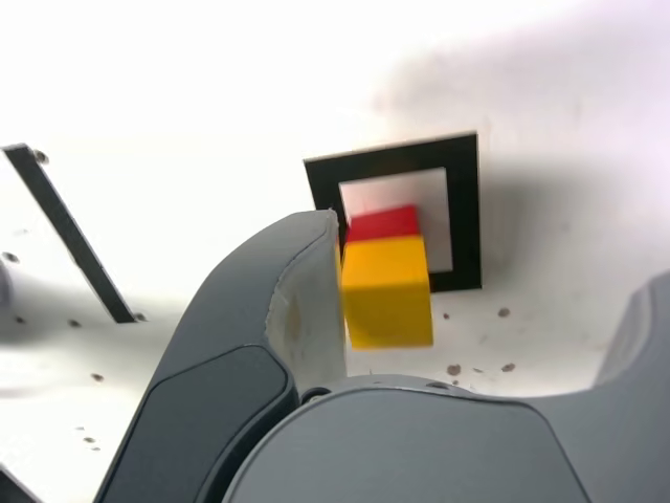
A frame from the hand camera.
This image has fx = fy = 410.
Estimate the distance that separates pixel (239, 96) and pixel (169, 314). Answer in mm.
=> Around 182 millimetres.
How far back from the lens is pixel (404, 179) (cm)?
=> 23.7 centimetres, roughly.
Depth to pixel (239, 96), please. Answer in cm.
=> The depth is 22.3 centimetres.
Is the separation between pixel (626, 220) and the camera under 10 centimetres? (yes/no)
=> No.
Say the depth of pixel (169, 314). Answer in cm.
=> 32.0 centimetres or so.
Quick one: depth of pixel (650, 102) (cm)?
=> Pixel (650, 102) sits about 20.0 centimetres away.
